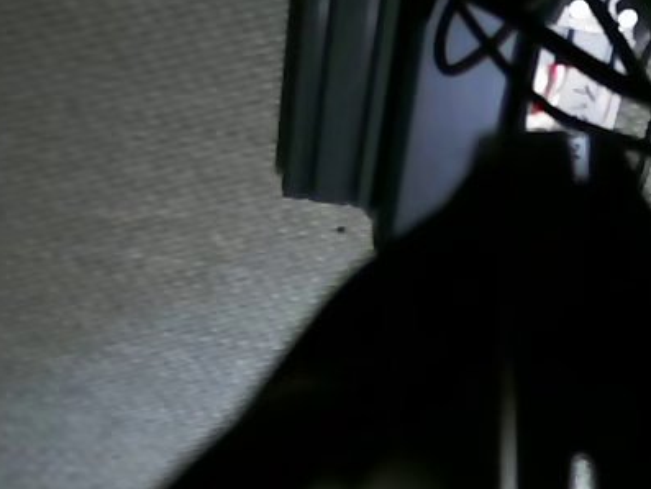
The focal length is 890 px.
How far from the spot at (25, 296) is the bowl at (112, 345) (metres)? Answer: I don't see any bowl in this image.
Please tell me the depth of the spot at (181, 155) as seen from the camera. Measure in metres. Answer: 0.660 m.
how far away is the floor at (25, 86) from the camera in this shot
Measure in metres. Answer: 0.645 m.
